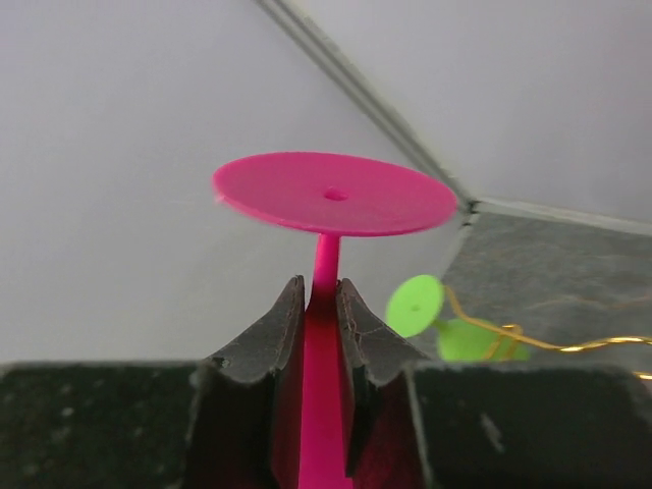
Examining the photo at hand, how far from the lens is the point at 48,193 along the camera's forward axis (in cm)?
53.6

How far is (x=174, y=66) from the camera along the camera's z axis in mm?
574

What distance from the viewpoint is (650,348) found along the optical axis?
462mm

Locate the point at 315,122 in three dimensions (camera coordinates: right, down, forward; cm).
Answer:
(-1.8, -21.3, 68.9)

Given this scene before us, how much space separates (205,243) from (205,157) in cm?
13.8

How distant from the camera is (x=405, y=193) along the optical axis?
0.125m

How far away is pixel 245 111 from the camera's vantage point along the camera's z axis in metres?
0.632

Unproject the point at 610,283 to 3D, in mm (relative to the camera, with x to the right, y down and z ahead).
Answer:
(387, 51, 534)

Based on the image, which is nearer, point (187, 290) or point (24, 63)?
point (24, 63)

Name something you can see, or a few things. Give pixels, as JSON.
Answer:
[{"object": "green glass", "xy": [416, 306]}]

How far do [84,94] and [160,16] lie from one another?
15.2cm

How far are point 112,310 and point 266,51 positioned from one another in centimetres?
46.8

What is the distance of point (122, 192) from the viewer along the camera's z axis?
57.6 cm

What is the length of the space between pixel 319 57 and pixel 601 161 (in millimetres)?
440

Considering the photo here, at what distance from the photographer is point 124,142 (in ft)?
1.853

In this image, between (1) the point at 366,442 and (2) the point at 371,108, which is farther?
(2) the point at 371,108

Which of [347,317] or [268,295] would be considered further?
[268,295]

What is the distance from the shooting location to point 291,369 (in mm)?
80
